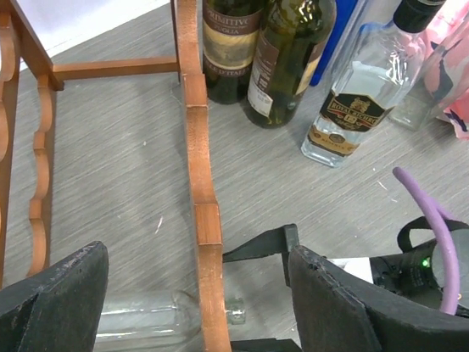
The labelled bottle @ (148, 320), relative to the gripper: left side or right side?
To bring the tool in line with the labelled bottle @ (148, 320), nudge it left.
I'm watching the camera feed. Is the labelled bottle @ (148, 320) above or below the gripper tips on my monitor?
In the frame, the labelled bottle @ (148, 320) is below the gripper tips.
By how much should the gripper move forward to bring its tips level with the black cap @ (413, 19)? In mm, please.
In the pointing direction, the distance still to close between the jaws and the black cap @ (413, 19) is 220 millimetres.
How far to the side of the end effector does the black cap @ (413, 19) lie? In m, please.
The left/right displacement of the black cap @ (413, 19) relative to the tool tip is 0.172 metres right.
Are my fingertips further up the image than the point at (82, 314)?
Yes.
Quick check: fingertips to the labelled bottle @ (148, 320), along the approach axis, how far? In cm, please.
The remaining forward travel before the fingers are even with the labelled bottle @ (148, 320) is 10.1 centimetres.
